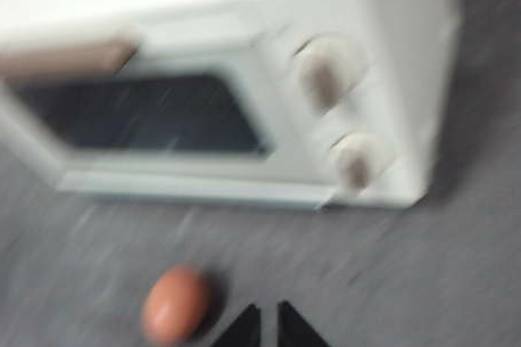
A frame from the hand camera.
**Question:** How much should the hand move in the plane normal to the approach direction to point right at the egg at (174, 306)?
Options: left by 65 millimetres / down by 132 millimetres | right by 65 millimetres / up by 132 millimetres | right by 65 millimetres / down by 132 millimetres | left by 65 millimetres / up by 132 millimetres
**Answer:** left by 65 millimetres / down by 132 millimetres

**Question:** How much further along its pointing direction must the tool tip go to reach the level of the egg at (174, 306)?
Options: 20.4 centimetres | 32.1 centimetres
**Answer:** 20.4 centimetres

